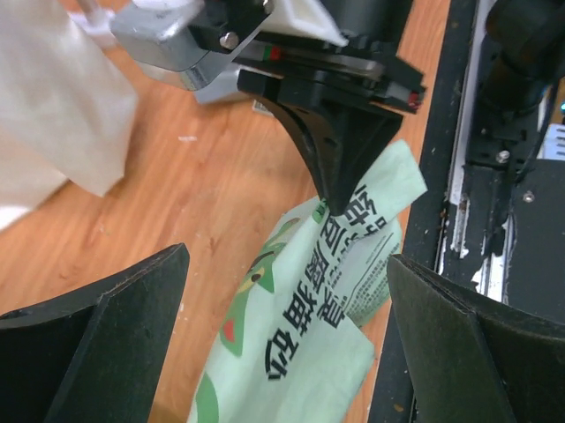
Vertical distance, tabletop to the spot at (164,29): 295 millimetres
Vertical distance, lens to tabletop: 363 millimetres
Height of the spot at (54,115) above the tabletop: 141 millimetres
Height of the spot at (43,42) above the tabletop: 169 millimetres
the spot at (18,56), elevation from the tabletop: 187 millimetres
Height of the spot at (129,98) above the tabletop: 66 millimetres
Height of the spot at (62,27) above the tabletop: 162 millimetres
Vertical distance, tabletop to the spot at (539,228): 0 millimetres
